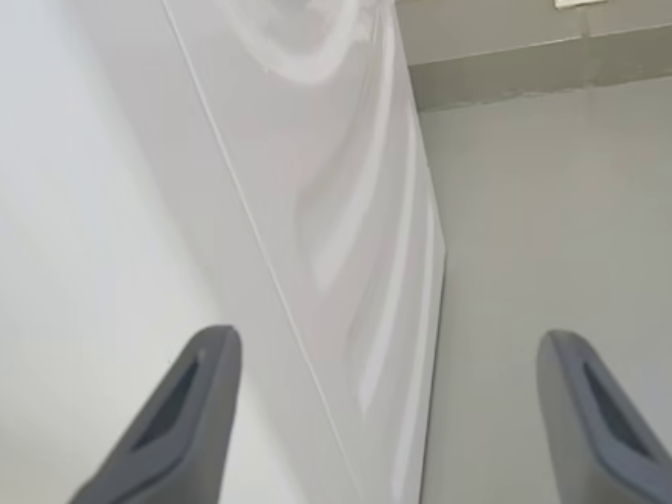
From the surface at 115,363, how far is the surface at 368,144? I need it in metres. 0.248
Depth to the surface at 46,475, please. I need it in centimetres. 35.0
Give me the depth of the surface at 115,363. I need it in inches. 11.3
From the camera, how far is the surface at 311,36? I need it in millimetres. 385
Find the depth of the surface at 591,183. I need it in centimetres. 78.2
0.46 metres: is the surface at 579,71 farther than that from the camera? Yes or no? Yes.
